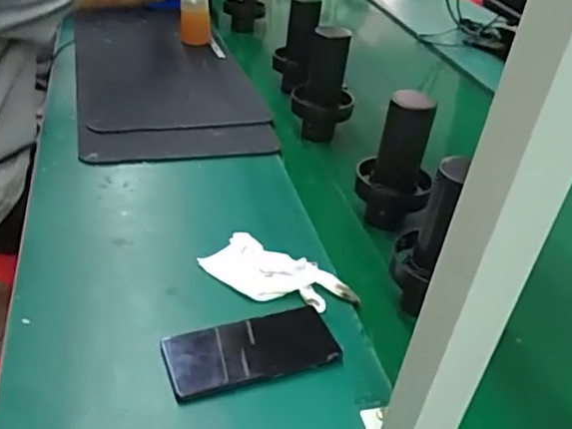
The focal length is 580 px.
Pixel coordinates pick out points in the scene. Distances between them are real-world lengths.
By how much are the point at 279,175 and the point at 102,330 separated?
35.0cm

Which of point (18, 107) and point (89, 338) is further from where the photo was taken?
point (18, 107)

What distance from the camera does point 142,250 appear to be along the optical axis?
2.139ft

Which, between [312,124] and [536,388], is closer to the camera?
[536,388]

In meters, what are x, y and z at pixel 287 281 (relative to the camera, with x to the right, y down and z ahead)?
(0.002, 0.072, 0.625)

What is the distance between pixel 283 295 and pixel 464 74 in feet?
3.09

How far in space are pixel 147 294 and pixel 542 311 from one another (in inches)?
17.44

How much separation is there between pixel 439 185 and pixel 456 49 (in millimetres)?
902

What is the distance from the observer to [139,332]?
558 mm

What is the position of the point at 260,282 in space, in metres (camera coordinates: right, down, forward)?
(-0.028, 0.073, 0.626)

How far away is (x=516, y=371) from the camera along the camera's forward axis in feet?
1.99

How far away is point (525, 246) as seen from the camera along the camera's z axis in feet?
1.10

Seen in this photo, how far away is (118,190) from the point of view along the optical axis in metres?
0.74

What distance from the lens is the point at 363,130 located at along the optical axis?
0.93 meters

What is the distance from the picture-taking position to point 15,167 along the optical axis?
96.9 centimetres

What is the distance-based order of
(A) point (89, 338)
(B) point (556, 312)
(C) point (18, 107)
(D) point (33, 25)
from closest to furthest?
1. (A) point (89, 338)
2. (B) point (556, 312)
3. (D) point (33, 25)
4. (C) point (18, 107)

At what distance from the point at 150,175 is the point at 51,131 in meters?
0.18

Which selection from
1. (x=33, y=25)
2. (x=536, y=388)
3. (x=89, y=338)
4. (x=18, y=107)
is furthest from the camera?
(x=18, y=107)

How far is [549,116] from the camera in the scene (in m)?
0.29

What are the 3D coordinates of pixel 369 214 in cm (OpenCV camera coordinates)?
(10.9, 0.1, 76.6)

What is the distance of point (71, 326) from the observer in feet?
1.80

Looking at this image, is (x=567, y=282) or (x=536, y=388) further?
(x=567, y=282)

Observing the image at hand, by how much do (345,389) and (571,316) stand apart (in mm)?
355
